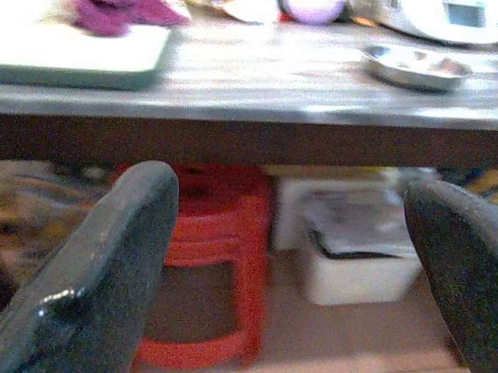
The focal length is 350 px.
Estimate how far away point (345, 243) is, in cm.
86.2
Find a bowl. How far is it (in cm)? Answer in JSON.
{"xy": [309, 6], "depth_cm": 78.5}
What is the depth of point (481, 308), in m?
0.069
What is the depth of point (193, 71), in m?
0.442
